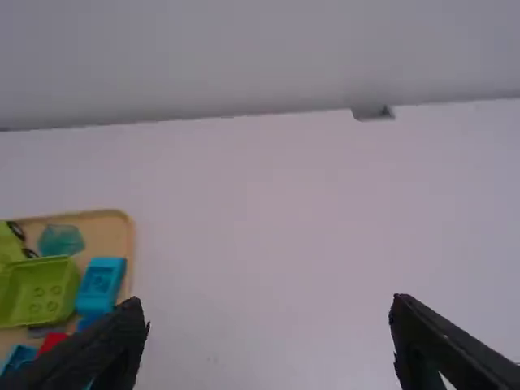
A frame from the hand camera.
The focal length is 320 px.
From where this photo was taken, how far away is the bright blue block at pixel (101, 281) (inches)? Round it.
13

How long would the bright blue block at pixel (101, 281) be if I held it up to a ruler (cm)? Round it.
6

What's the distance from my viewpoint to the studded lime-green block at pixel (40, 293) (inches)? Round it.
12

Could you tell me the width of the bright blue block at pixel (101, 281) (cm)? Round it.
4

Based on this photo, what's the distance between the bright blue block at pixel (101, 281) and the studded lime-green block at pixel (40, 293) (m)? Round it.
0.06

